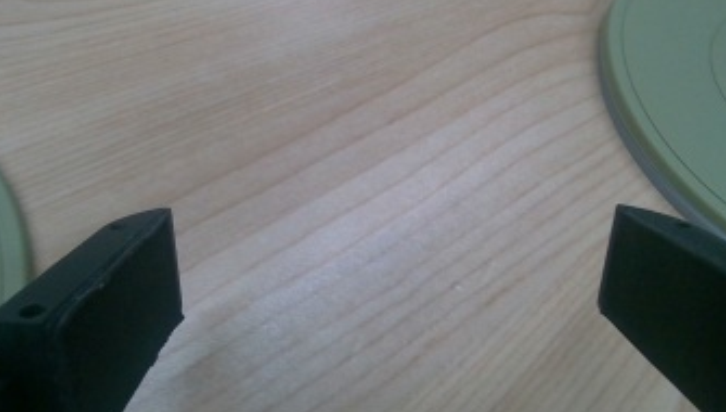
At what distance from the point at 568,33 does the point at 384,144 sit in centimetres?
9.7

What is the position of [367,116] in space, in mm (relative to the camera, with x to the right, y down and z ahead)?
(1, -30, 158)

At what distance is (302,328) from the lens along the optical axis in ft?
0.41

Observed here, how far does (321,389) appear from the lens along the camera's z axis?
0.390 ft

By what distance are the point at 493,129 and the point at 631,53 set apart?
0.215ft

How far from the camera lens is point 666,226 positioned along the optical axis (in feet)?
0.28

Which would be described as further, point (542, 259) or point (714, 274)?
point (542, 259)

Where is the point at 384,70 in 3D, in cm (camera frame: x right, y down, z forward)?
(0.8, -4.9, 16.8)

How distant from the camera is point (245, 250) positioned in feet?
0.43

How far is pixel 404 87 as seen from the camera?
16.6 cm

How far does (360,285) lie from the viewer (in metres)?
0.13

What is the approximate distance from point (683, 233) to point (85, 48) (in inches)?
6.88

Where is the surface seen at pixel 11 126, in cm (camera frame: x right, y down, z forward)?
(-10.7, -2.4, 13.6)

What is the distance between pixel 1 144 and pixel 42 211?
2.8 centimetres

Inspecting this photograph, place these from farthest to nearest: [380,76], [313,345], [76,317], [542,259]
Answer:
[380,76]
[542,259]
[313,345]
[76,317]

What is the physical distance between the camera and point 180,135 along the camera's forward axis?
0.472 feet

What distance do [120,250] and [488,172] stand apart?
0.12 m

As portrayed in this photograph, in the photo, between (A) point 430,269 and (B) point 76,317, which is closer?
(B) point 76,317

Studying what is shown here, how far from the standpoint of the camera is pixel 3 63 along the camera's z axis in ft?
0.48

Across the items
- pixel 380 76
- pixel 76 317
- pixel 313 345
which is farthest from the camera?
pixel 380 76

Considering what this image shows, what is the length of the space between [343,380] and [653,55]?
6.44 inches

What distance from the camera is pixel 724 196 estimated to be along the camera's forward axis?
6.14 inches

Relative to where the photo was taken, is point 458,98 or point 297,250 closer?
point 297,250
